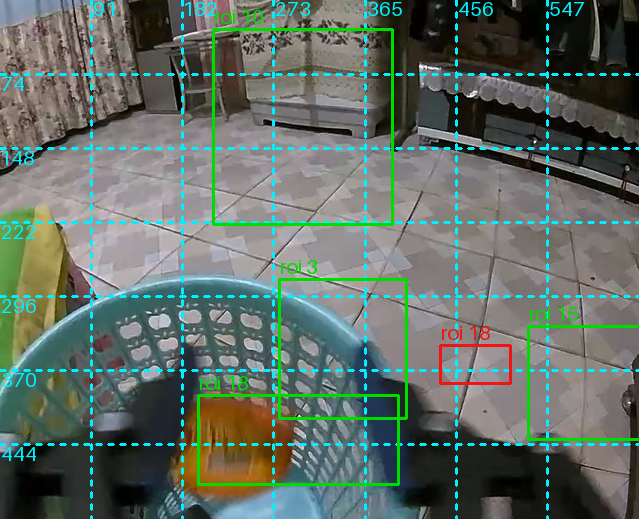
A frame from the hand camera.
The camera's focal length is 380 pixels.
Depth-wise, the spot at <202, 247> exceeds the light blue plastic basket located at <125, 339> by 89 centimeters.
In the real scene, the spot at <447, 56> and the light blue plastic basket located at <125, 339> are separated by 195 centimeters, point to point.
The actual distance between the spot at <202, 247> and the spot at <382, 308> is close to 58 centimeters.
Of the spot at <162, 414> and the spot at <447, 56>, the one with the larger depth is the spot at <447, 56>.
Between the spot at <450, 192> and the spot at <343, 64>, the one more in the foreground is the spot at <450, 192>.
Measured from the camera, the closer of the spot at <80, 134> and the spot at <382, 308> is the spot at <382, 308>.
